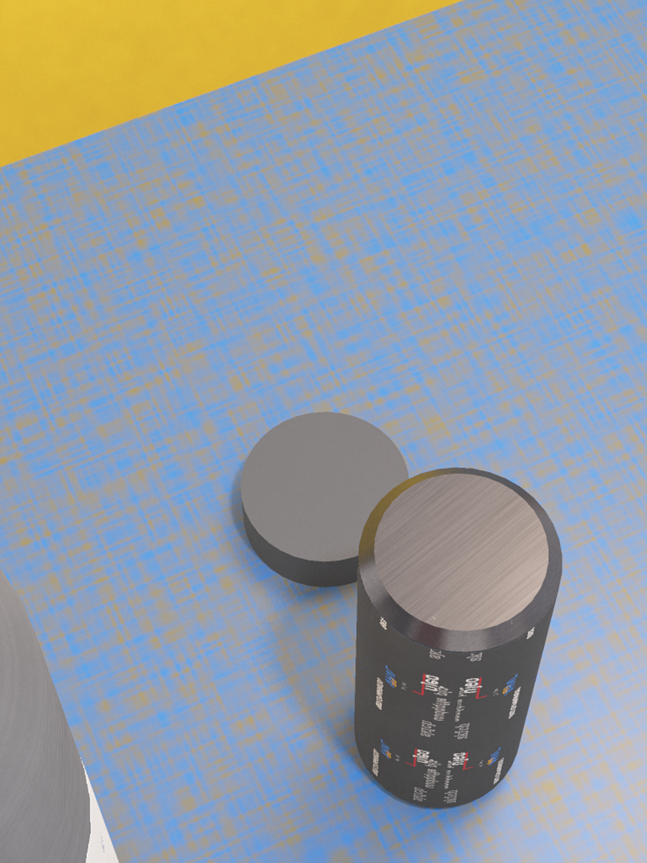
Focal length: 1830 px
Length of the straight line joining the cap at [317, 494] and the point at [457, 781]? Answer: The Euclidean distance from the cap at [317, 494] to the point at [457, 781] measures 4.4 inches.
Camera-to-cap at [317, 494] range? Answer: The distance between the lens and the cap at [317, 494] is 23.9 inches.
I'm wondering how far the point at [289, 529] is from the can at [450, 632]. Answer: The direct distance between the can at [450, 632] and the point at [289, 529] works out to 5.8 inches.
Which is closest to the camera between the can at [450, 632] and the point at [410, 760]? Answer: Between the can at [450, 632] and the point at [410, 760], the one that comes first in depth is the can at [450, 632].
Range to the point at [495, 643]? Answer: In this image, the depth of the point at [495, 643] is roughly 18.2 inches.
